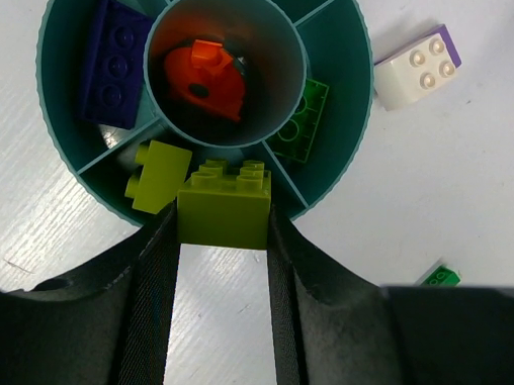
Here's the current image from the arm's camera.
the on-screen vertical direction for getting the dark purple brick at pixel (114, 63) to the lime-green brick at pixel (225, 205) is down
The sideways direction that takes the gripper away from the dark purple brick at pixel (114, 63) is right.
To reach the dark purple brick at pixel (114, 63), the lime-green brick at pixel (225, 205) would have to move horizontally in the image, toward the left.
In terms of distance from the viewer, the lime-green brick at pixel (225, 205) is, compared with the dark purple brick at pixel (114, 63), closer.
